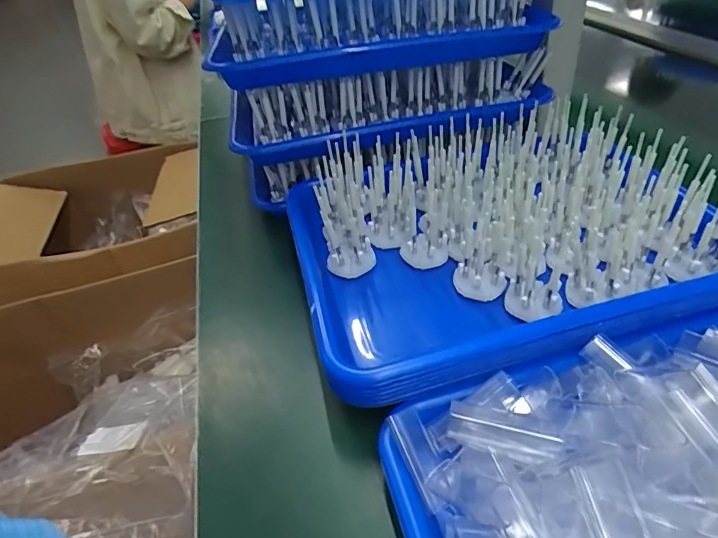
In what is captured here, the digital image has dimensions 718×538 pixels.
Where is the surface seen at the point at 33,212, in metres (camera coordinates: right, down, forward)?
(-0.783, -0.135, 1.169)

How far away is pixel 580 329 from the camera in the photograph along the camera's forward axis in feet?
0.96

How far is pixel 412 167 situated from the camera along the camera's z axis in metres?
0.43

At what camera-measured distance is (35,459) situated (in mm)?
556

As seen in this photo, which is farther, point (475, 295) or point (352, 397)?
point (475, 295)

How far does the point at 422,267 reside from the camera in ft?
1.24

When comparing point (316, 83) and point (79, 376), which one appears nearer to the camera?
point (316, 83)

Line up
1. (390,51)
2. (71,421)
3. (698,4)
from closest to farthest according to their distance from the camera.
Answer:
(390,51) → (71,421) → (698,4)

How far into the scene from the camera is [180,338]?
85.4 cm

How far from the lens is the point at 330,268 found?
1.262 feet

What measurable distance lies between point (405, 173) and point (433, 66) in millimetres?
123

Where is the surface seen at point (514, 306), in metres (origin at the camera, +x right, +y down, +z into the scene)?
(0.112, 0.027, 0.333)

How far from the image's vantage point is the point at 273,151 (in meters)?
0.43

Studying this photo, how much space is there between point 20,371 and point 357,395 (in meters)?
0.88

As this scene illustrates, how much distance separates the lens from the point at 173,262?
0.81 metres

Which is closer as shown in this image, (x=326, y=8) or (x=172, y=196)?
(x=326, y=8)

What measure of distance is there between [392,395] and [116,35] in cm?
114.8

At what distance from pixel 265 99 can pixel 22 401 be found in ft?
2.75

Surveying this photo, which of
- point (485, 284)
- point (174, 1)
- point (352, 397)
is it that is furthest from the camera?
point (174, 1)

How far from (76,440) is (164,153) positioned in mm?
749

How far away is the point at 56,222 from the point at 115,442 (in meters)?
0.82

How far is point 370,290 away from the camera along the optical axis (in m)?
0.38

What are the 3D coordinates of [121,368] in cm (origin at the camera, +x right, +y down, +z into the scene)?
(-42.0, 17.7, 85.2)
